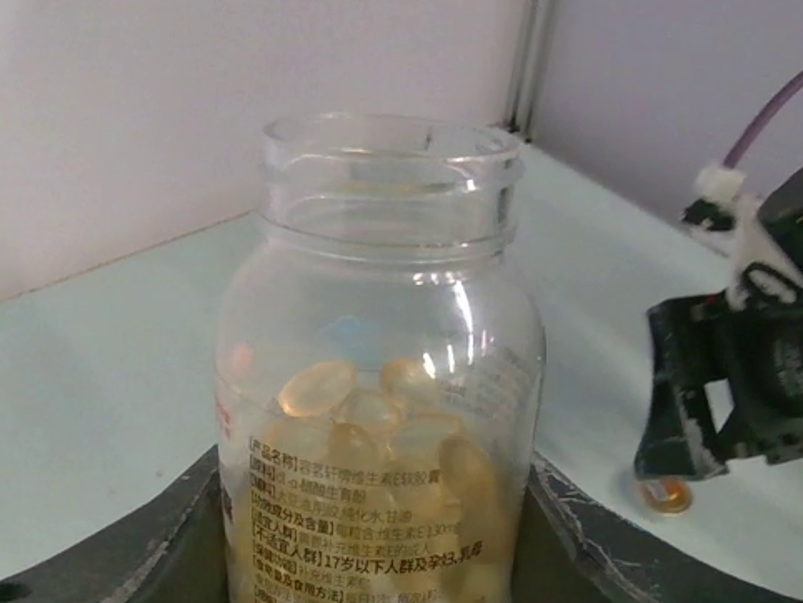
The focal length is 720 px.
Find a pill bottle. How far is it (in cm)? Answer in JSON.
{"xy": [380, 338], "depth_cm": 8.9}
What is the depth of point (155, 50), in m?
0.591
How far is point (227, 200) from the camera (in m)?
0.723
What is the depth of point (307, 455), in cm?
9.6
